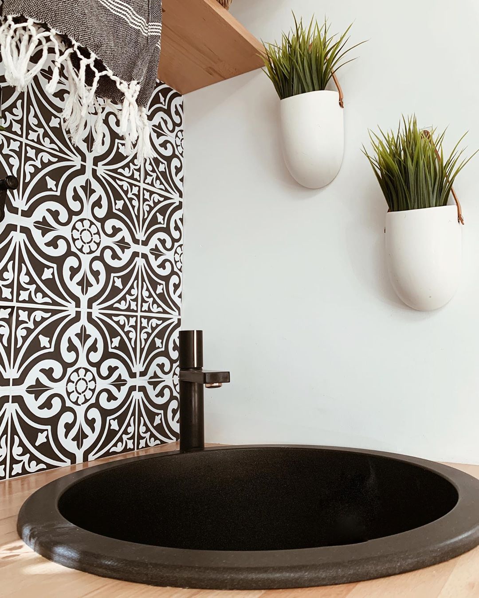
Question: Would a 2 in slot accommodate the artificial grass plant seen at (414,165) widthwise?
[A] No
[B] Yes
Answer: A

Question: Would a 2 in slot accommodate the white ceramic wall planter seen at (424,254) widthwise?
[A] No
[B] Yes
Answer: A

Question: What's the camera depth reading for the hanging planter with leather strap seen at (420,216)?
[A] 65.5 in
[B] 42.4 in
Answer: B

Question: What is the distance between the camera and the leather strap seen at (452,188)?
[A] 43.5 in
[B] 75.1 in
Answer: A

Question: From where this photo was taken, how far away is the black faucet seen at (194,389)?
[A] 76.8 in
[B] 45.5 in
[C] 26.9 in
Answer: B

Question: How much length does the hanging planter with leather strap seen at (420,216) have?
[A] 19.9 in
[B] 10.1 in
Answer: B

